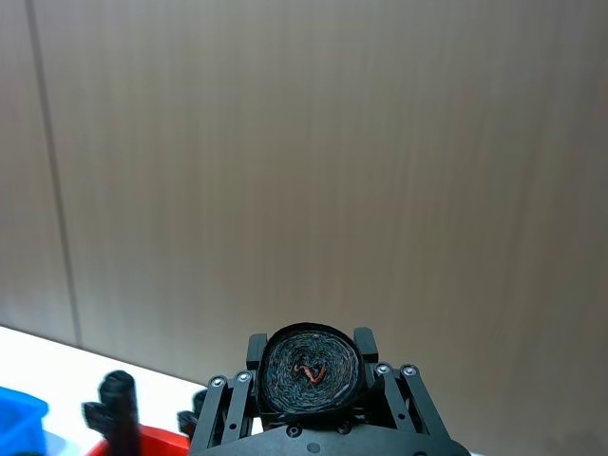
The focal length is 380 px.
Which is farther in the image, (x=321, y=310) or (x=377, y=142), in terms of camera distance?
(x=321, y=310)

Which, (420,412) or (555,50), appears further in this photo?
(555,50)

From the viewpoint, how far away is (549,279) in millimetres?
411

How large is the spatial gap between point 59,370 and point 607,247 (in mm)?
817

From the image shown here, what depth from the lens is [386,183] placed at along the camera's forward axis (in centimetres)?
44.3

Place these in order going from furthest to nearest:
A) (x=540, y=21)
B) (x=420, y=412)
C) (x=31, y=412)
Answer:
(x=31, y=412) → (x=540, y=21) → (x=420, y=412)

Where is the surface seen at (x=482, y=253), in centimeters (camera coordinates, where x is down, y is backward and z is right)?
(2.8, -42.8, 20.6)

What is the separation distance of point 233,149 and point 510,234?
351 millimetres

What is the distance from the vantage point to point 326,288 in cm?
50.6

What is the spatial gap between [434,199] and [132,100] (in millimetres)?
431

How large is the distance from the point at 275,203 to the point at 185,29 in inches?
9.77

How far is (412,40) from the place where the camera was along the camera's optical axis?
392 millimetres

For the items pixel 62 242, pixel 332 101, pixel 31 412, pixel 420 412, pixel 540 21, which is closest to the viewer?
pixel 420 412

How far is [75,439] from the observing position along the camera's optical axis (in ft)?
1.693

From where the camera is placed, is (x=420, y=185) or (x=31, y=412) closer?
(x=420, y=185)

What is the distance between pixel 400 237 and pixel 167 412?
0.441 meters

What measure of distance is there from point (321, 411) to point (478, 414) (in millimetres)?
465

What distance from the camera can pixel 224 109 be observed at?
0.485 m

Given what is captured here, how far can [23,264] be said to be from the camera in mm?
693

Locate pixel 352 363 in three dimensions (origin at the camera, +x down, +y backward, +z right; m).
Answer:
(0.049, -0.135, 0.018)

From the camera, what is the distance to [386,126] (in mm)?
425

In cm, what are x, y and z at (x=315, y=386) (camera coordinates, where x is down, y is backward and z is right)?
(5.4, -12.8, 0.5)

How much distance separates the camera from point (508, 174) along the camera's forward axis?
1.303 feet
